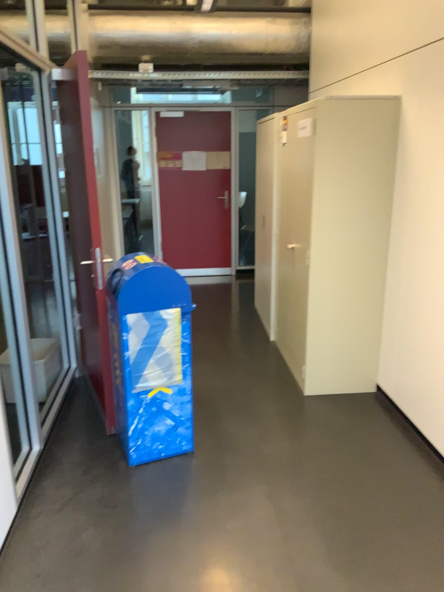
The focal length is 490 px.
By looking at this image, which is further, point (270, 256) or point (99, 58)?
point (99, 58)

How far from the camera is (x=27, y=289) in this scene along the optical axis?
3.36m

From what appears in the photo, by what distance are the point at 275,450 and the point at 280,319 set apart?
1.31 m

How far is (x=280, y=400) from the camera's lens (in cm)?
332

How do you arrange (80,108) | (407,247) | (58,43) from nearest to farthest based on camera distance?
1. (80,108)
2. (407,247)
3. (58,43)

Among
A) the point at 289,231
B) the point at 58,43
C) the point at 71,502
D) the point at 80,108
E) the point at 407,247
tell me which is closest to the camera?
the point at 71,502

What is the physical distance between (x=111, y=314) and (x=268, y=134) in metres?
2.48

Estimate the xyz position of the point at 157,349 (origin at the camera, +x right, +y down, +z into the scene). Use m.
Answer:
(-0.33, 0.31, 2.52)

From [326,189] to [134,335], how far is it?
1485 millimetres

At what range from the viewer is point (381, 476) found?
2.53 meters

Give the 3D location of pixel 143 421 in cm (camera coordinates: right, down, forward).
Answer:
(-41, 70, 262)

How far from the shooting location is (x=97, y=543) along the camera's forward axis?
211 cm

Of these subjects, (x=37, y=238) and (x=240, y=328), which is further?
(x=240, y=328)

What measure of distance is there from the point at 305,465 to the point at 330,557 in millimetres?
621

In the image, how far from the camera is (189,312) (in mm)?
3533

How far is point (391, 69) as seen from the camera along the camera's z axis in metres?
2.98

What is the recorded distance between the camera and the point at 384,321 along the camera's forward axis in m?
3.21

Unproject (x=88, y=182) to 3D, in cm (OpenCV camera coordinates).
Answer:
(-72, -57, 265)

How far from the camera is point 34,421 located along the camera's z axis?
2.60 metres

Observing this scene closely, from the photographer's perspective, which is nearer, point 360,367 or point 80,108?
point 80,108

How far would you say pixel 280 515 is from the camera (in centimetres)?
225

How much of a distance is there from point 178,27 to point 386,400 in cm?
369

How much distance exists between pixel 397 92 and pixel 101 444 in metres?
2.68
